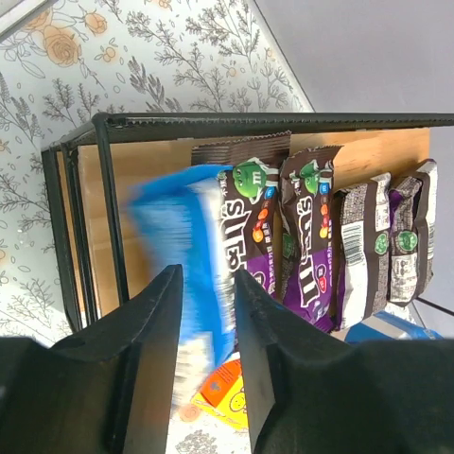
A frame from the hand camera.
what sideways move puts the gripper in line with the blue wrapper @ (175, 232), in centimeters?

left by 1.6 centimeters

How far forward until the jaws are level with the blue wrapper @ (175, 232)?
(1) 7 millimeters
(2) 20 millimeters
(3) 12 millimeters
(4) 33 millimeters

(4)

